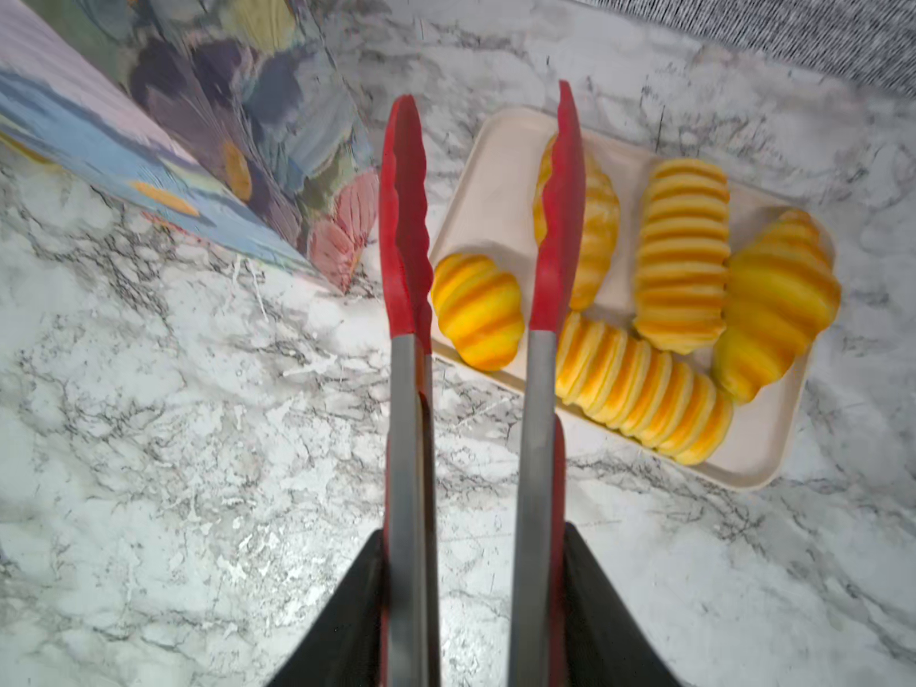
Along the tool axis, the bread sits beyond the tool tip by 0.219 m.
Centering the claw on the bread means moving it 0.154 m right and 0.009 m up.
